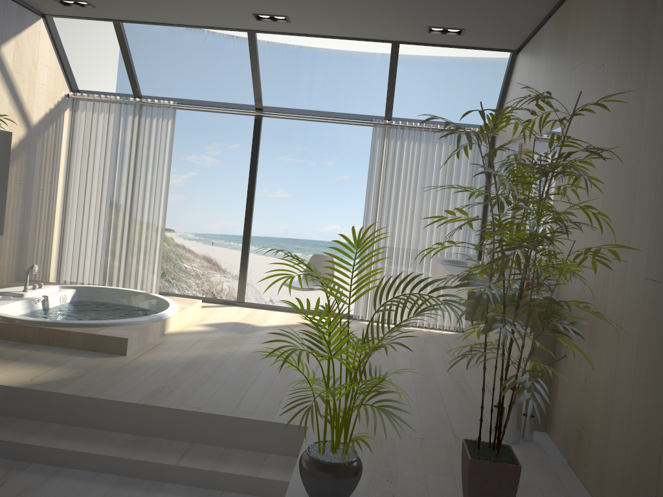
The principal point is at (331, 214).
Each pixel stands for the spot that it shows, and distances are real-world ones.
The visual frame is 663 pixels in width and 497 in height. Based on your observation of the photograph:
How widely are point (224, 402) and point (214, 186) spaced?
1305 cm

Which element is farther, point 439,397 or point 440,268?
point 440,268

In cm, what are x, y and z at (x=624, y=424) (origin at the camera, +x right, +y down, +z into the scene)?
(121, 87, 237)

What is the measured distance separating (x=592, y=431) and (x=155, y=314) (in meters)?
3.30

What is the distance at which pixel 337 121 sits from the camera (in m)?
5.90

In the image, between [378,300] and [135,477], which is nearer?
[135,477]

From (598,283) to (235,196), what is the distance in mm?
13945

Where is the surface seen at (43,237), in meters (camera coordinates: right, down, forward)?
(-3.01, 0.25, 6.00)

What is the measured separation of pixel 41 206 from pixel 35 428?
3.36 metres

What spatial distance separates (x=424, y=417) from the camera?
3384 millimetres

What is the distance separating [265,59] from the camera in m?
16.1

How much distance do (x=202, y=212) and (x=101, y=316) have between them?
1108cm

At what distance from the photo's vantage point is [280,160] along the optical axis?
53.5ft

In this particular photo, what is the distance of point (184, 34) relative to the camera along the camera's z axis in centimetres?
1542

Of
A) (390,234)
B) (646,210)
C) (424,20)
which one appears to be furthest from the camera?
(390,234)

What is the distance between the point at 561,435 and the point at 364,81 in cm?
1407

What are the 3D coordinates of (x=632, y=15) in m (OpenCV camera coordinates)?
(1.43, -0.95, 2.72)

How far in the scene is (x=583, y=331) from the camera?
293 centimetres

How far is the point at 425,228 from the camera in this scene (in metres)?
5.85

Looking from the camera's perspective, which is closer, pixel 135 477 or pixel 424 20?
pixel 135 477

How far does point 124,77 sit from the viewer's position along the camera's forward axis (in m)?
14.7

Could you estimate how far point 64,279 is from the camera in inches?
246

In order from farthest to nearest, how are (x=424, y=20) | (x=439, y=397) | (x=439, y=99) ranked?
(x=439, y=99) → (x=424, y=20) → (x=439, y=397)
